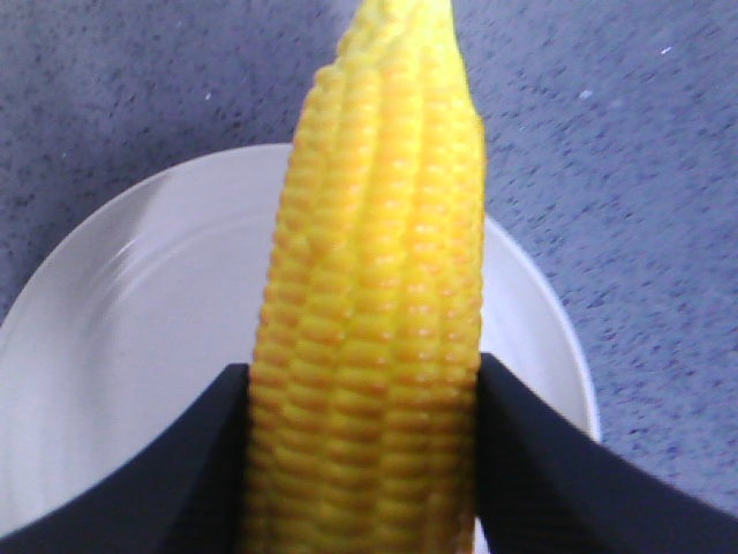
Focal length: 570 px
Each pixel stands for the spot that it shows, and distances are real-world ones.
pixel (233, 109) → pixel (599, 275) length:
15.7 centimetres.
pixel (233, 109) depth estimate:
22.0 centimetres.
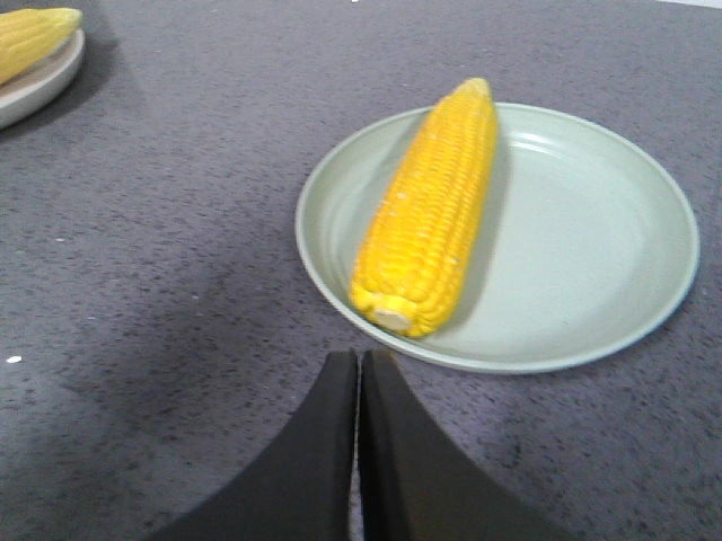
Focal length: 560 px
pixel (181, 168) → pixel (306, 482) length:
32.2 centimetres.
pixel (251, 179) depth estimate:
35.0 centimetres.
